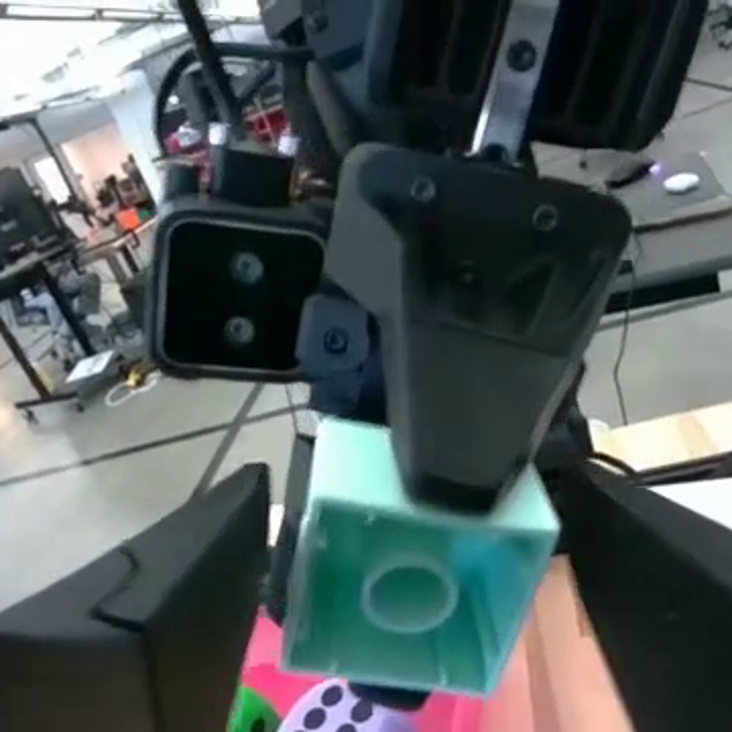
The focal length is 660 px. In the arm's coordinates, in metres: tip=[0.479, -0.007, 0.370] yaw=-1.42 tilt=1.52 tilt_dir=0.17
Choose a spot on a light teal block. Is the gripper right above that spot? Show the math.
Light teal block: pixel (417, 576)
Going straight down, the gripper lands at: (422, 486)
Gap right in the picture ≈ -0.002 m
Gap up in the picture ≈ -0.025 m
Picture right, in the arm's axes = (cos(yaw), sin(yaw)) = (cos(-1.42), sin(-1.42)) = (0.150, -0.989)
Picture up, in the arm's axes = (-sin(yaw), cos(yaw)) = (0.989, 0.150)
Move = gap right × picture right + gap up × picture up = -0.002 × (0.150, -0.989) + (-0.025) × (0.989, 0.150) = (-0.025, -0.002) m
Goal = tip + move = (0.479, -0.007) + (-0.025, -0.002) = (0.454, -0.009) m
Length of the move = √((-0.025)² + (-0.002)²) = 0.025 m
Lined up (within 0.02 m)? 0.025 ≥ 0.02, so no
